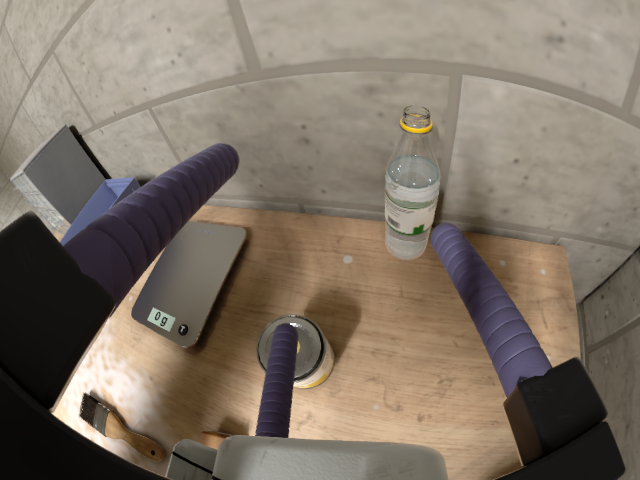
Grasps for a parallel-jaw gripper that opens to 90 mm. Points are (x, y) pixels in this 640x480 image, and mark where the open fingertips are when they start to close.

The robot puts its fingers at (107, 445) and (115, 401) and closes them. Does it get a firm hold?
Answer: Yes

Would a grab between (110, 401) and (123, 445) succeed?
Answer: Yes

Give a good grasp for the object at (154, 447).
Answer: [[109, 399], [118, 445]]

